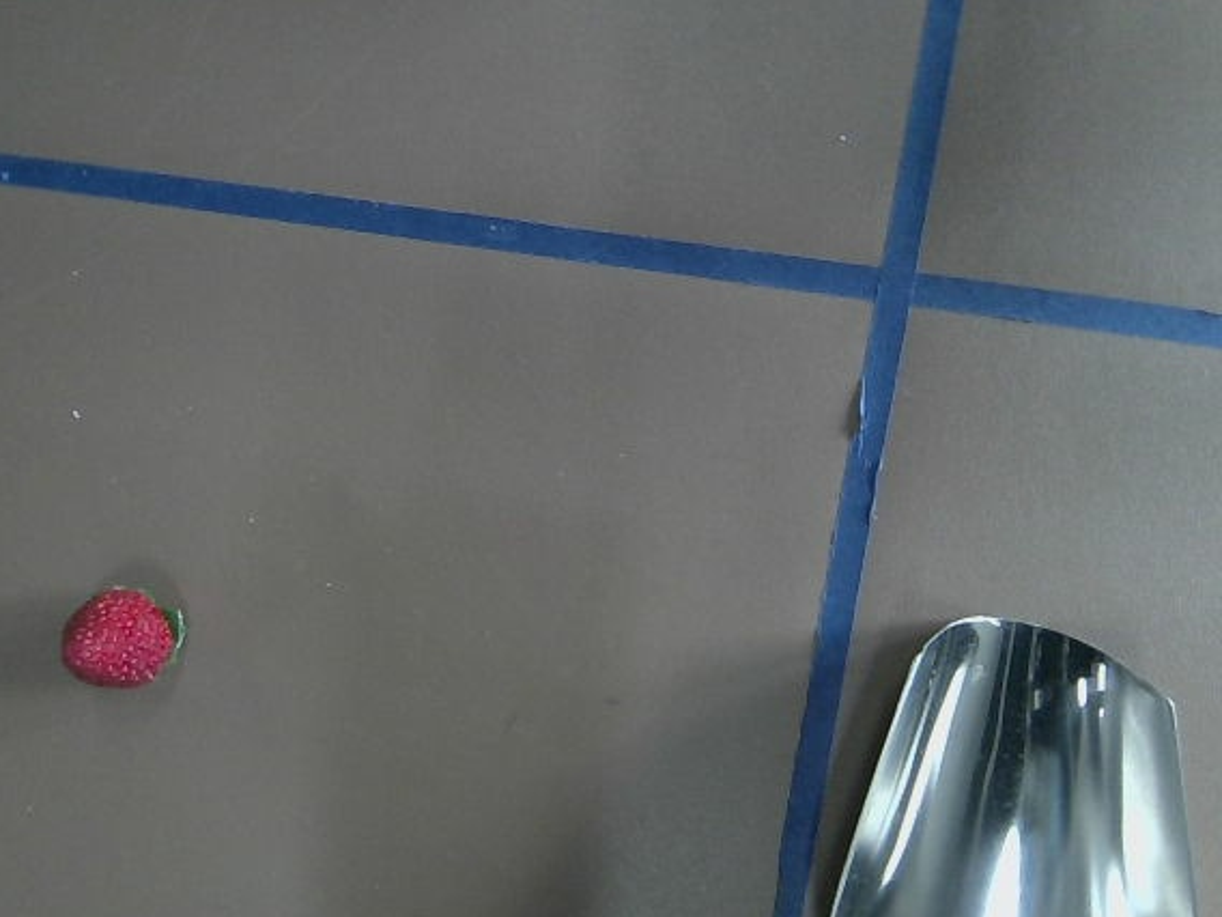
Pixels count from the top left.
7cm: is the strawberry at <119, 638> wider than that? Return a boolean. false
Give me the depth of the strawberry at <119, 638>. 30.1cm
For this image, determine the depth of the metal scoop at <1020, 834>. 27.8cm
